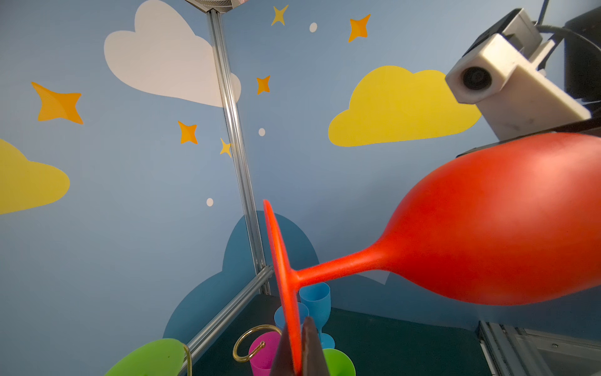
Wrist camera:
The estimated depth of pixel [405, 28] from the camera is 49.0 cm.
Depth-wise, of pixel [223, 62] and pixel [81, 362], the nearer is pixel [81, 362].
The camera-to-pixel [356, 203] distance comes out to 65.0 cm.
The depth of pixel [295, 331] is 7.1 cm.
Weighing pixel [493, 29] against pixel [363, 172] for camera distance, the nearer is pixel [493, 29].
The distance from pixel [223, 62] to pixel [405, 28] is 52.1 cm.
